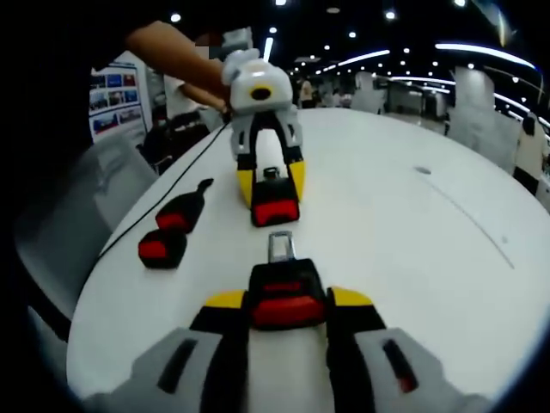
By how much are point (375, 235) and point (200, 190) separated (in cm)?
27.0

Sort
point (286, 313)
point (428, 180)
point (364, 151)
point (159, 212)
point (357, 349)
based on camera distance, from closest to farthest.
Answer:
point (357, 349), point (286, 313), point (159, 212), point (428, 180), point (364, 151)

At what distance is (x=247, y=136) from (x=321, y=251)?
0.525 ft

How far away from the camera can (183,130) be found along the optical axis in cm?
107.9

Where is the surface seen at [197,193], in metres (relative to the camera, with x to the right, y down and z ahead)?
(-0.125, -0.026, 0.245)

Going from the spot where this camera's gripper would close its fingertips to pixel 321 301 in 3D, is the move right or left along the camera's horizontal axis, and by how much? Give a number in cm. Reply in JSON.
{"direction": "right", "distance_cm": 2.0}

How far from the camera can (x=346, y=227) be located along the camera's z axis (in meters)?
0.183

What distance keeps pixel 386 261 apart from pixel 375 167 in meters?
0.220

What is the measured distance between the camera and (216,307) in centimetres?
7.9

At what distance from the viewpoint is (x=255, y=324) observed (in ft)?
0.314

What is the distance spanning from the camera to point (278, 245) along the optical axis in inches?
6.86

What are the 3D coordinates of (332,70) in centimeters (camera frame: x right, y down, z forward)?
(174.3, -489.0, 479.3)

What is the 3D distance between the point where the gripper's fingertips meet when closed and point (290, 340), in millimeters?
36

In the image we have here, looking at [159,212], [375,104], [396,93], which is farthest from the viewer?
[396,93]

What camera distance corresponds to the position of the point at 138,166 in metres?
0.364

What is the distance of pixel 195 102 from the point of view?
100.6 centimetres

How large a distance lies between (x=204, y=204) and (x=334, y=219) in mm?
184

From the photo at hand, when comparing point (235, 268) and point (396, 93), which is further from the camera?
point (396, 93)

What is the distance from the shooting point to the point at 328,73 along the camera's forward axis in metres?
4.874

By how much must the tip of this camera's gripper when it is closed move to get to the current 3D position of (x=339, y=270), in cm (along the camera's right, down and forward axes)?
(4.4, -1.2, 1.6)

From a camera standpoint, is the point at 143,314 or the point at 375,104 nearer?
the point at 143,314

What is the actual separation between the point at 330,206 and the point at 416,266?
0.404ft

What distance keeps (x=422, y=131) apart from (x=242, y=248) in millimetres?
965

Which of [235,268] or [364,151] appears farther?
[364,151]

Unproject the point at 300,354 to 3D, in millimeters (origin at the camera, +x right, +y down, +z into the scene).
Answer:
(12, 93, 89)

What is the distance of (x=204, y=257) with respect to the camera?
0.170 meters

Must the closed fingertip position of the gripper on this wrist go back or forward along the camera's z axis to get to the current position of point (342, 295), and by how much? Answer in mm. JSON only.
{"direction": "back", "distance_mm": 32}
